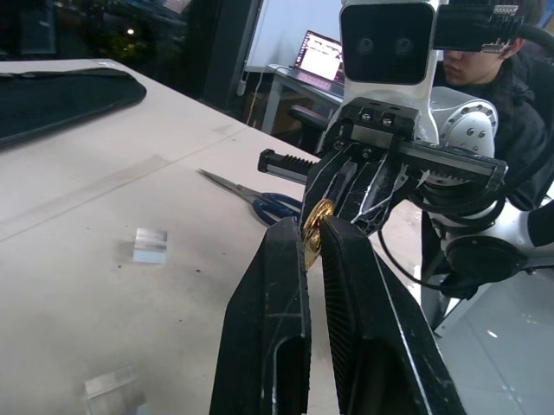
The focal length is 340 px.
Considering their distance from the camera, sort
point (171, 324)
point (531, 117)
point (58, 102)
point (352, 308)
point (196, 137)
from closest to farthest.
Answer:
point (352, 308) < point (171, 324) < point (58, 102) < point (196, 137) < point (531, 117)

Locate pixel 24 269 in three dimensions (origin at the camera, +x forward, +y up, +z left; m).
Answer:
(0.271, -0.050, 0.203)

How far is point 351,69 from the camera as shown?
0.562 ft

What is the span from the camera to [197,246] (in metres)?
0.36

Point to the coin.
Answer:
[316, 226]

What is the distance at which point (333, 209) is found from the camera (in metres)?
0.12

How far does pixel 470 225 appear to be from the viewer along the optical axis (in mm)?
292

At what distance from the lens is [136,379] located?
0.751 feet

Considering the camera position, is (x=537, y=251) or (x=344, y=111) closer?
(x=344, y=111)

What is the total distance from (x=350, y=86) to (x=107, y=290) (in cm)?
24.4

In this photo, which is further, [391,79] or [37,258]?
[37,258]

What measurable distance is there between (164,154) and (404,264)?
36.9cm

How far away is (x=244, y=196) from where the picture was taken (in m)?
0.47

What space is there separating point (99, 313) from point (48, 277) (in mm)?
54

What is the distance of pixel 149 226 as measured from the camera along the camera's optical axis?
359mm

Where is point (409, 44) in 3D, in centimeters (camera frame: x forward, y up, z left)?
(14.8, 7.1, -5.7)

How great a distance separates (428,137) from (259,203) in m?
0.29

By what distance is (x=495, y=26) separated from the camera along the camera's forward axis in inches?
5.31
